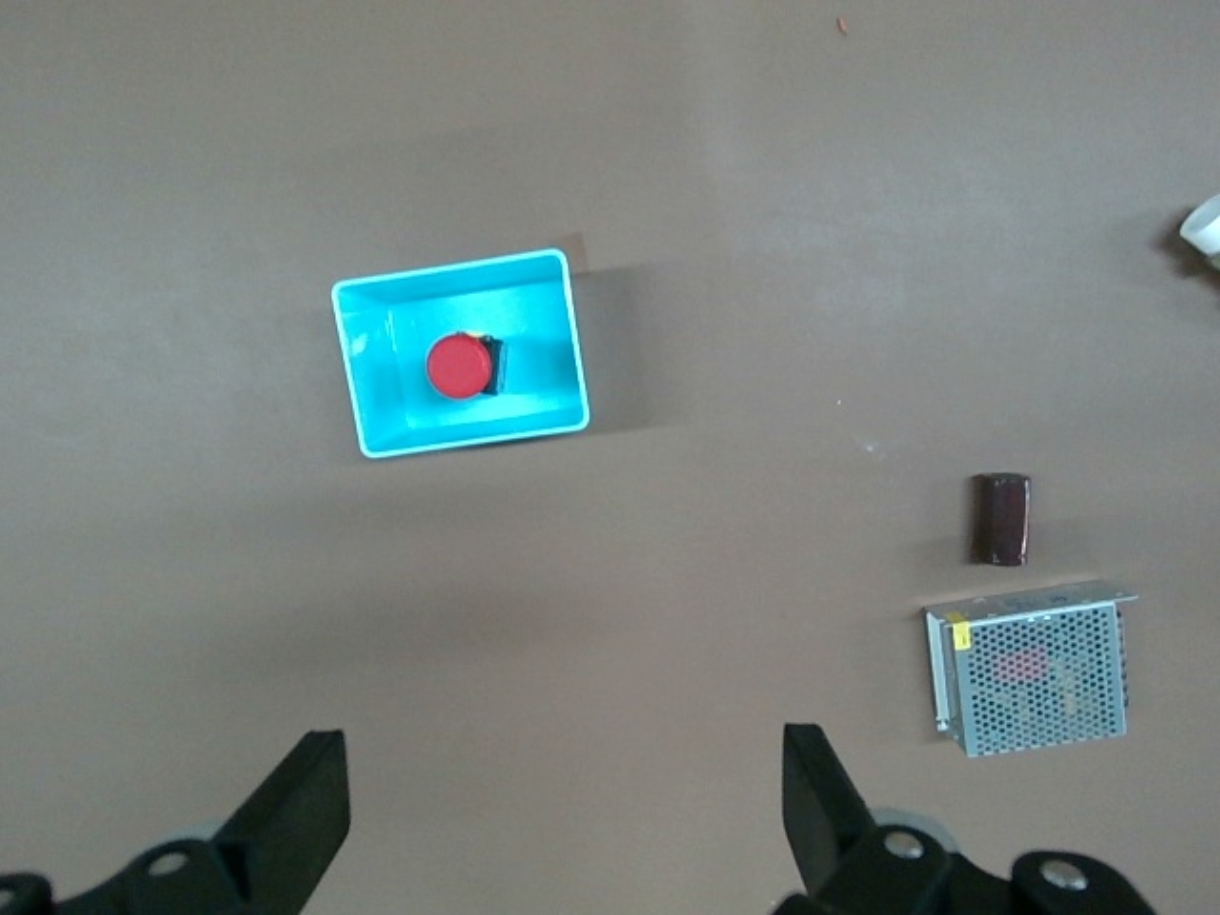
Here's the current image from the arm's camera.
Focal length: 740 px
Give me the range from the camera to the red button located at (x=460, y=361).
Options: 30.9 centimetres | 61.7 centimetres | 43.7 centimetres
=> 43.7 centimetres
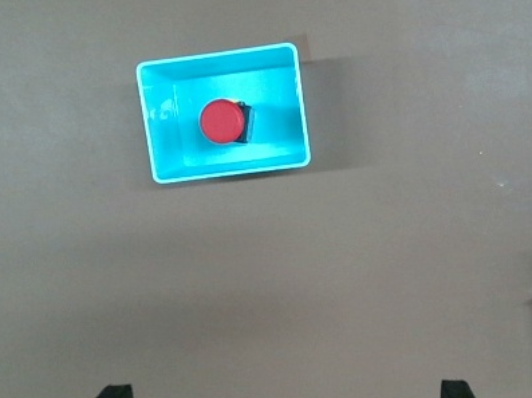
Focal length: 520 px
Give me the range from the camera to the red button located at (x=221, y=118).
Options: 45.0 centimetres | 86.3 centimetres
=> 45.0 centimetres
